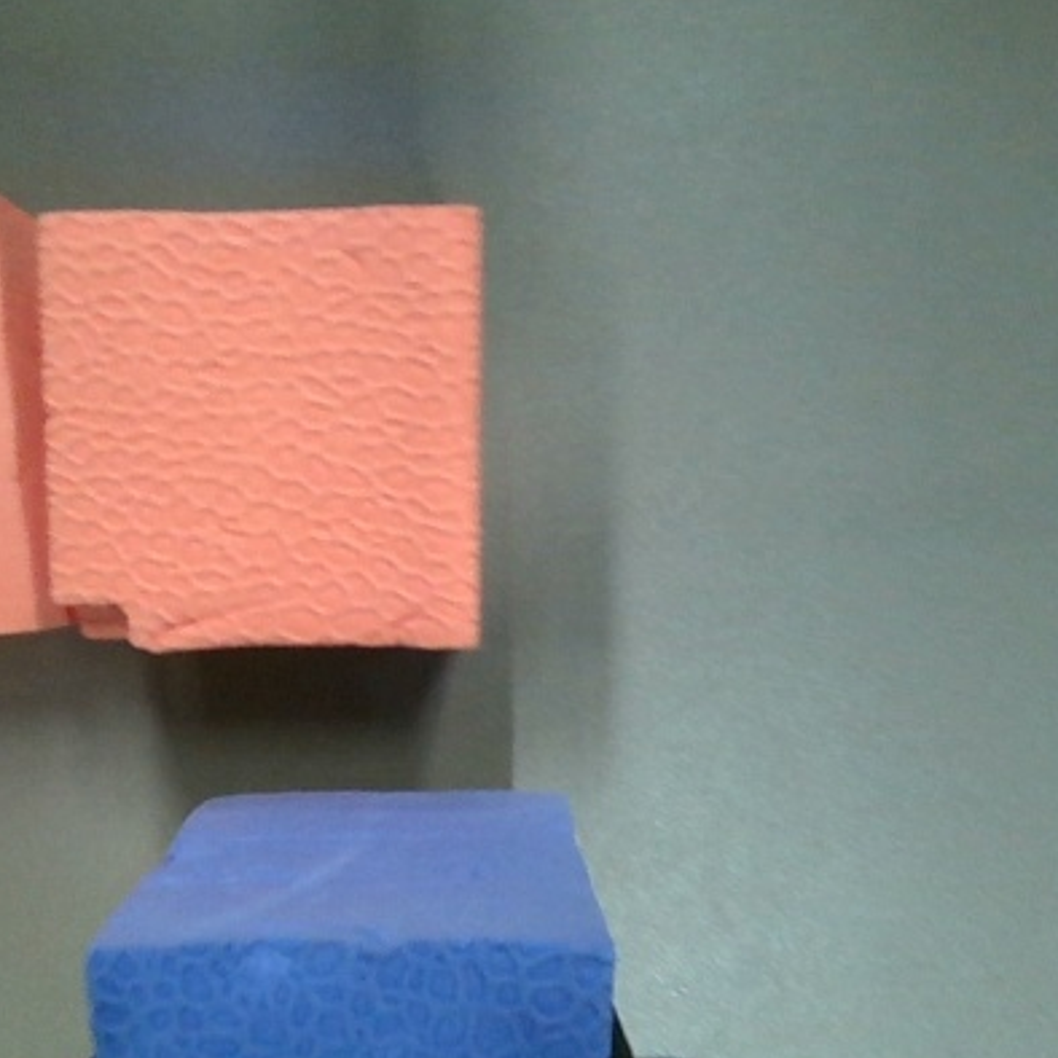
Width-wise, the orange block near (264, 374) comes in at 5.8 cm.
